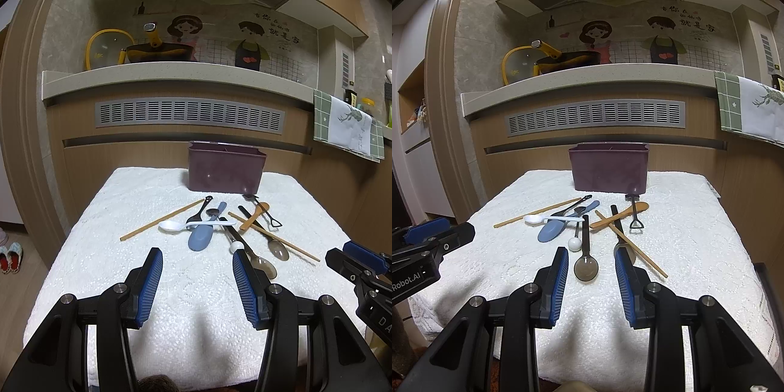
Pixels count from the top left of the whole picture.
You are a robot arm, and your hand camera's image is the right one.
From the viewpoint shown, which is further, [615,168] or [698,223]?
[615,168]

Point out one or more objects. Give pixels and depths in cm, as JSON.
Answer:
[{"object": "bin", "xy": [610, 169], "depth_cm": 42.2}]

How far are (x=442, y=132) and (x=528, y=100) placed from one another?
36.7 cm

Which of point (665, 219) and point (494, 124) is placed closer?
point (665, 219)

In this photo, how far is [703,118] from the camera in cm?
43.4

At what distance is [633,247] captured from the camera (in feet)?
0.856

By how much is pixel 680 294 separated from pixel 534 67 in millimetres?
1033

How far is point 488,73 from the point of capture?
65.6cm

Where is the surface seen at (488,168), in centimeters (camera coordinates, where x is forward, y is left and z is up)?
(70.5, 42.4, 12.3)

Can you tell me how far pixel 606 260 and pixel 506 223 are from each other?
0.754 feet

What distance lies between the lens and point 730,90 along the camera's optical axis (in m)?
0.343

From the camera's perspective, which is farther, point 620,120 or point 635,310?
point 620,120

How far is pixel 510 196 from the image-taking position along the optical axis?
48.4 centimetres

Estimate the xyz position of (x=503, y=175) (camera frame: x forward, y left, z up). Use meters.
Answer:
(0.703, 0.349, 0.086)

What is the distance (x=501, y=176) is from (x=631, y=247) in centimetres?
62.9

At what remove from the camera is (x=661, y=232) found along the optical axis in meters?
0.298

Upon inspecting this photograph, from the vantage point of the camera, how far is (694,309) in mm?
62

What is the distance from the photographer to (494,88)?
28.58 inches
